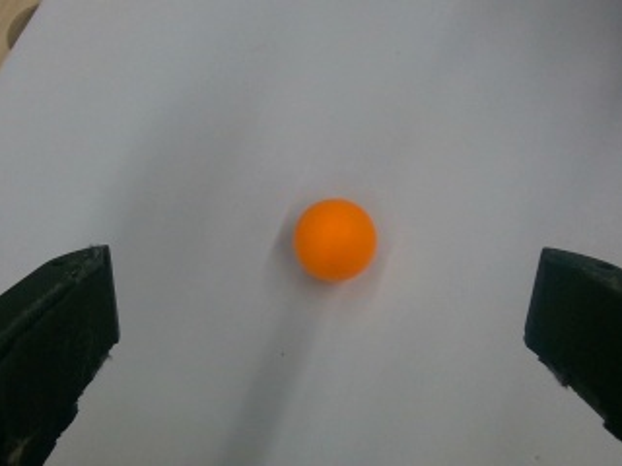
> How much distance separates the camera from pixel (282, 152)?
~0.252 metres
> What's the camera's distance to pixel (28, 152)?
~0.261 metres
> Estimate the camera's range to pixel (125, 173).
~0.254 metres
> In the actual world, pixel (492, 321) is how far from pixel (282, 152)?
~0.148 metres
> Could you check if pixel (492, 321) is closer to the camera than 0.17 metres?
no
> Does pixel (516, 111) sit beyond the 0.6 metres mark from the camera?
no
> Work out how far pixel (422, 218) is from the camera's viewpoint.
~0.238 metres
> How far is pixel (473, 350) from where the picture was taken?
~0.220 metres
